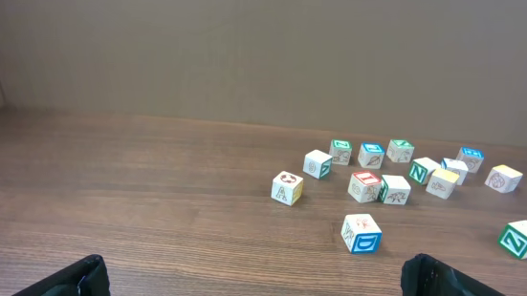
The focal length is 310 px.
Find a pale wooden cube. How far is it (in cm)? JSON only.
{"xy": [503, 179], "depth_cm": 46.1}
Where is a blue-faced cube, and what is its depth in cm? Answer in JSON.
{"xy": [371, 154], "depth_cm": 49.2}
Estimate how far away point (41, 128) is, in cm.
54.3
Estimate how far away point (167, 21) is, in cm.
54.5
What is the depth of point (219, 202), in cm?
39.7
